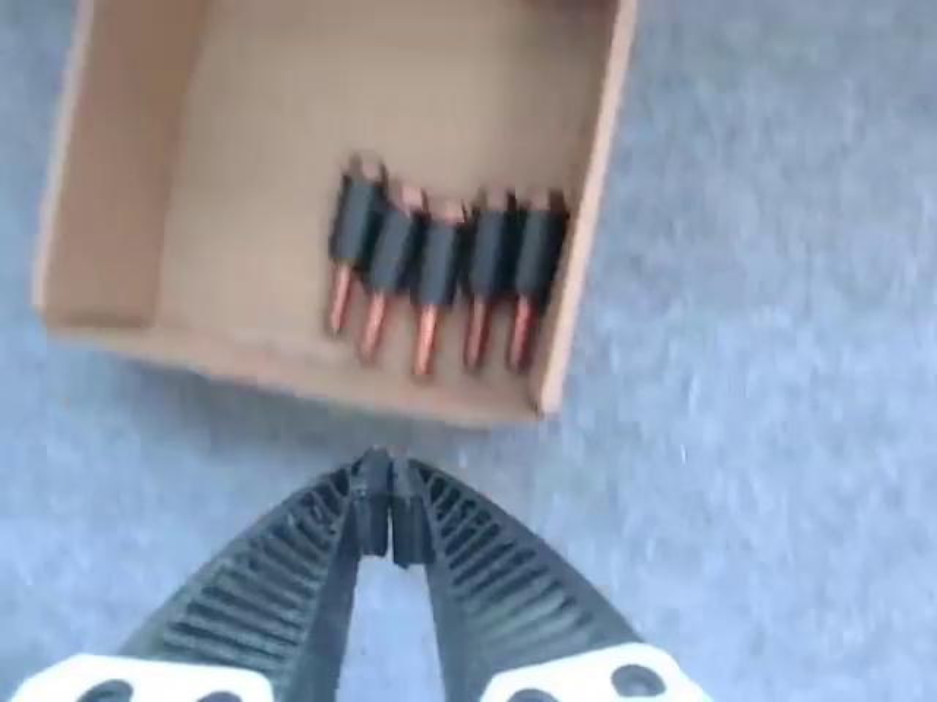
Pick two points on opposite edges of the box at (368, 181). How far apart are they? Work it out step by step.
True size ~ 18.6 cm
Opposite edges: (57, 126), (596, 222)
Size in the image = sqrt((596 - 57)**2 + (222 - 126)**2) = 547 px
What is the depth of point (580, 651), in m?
0.081
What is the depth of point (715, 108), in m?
0.270
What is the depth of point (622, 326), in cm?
27.3
